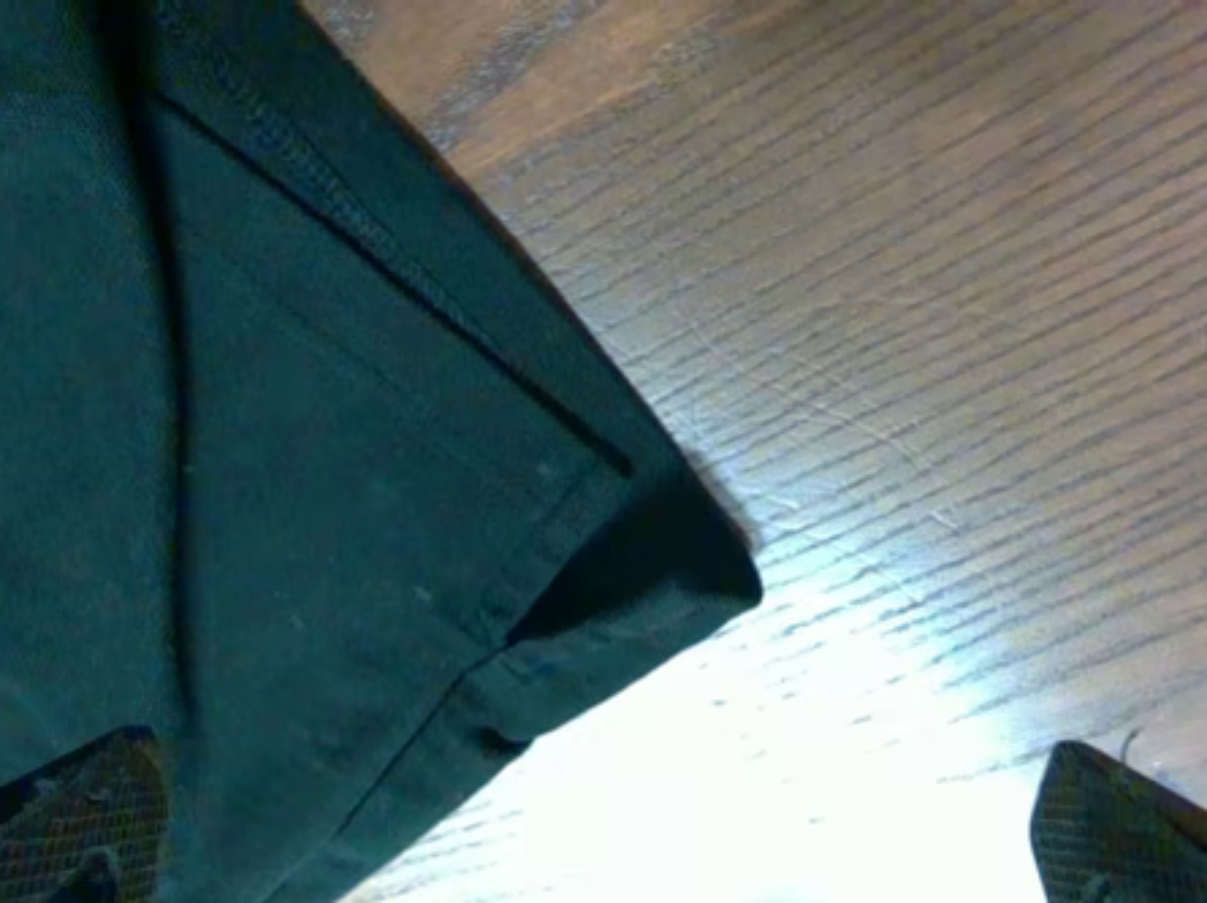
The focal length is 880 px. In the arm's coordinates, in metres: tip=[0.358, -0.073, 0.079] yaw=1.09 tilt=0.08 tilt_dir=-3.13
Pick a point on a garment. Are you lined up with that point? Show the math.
Garment: at (215, 473)
Going straight down, the gripper lands at: (620, 508)
Error right in the image ≈ -0.084 m
Error up in the image ≈ 0.003 m
Image right, in the arm's axes = (cos(yaw), sin(yaw)) = (cos(1.09), sin(1.09)) = (0.462, 0.887)
Image up, in the arm's axes = (-sin(yaw), cos(yaw)) = (-0.887, 0.462)
Move = error right * image right + error up * image up = -0.084 * (0.462, 0.887) + 0.003 * (-0.887, 0.462) = (-0.041, -0.073) m
Target = tip + move = (0.358, -0.073) + (-0.041, -0.073) = (0.317, -0.146) m
Distance to move = sqrt((-0.041)^2 + (-0.073)^2) = 0.084 m
Lined up (within 0.02 m)? 0.084 >= 0.02, so no
